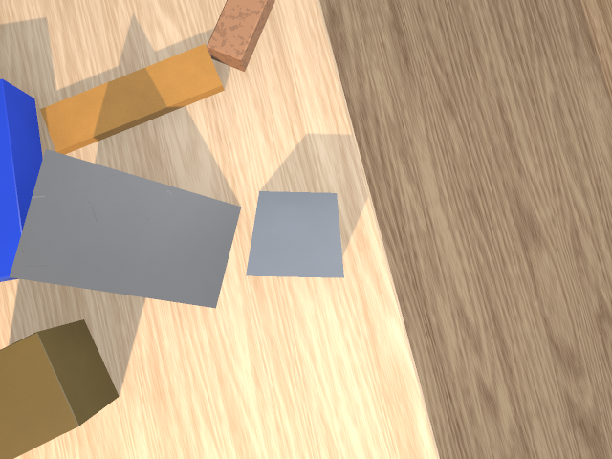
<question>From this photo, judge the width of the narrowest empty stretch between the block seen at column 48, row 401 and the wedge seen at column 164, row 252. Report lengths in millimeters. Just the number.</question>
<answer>25</answer>
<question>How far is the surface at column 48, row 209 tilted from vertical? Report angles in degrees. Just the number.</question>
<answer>56</answer>
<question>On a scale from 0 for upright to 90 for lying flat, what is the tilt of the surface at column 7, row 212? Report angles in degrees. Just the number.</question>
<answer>90</answer>
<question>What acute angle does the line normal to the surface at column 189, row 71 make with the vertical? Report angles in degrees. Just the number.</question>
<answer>0</answer>
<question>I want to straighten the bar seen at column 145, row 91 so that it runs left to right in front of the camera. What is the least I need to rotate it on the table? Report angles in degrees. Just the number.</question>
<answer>23</answer>
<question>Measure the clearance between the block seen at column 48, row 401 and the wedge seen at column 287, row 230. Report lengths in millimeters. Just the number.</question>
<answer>109</answer>
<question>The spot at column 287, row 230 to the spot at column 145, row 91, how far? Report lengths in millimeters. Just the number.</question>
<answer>128</answer>
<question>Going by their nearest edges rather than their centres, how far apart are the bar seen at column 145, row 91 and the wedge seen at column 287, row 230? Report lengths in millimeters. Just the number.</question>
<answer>70</answer>
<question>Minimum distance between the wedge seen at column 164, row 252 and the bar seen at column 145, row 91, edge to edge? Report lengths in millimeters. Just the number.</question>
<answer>20</answer>
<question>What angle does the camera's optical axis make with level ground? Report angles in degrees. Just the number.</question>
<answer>86</answer>
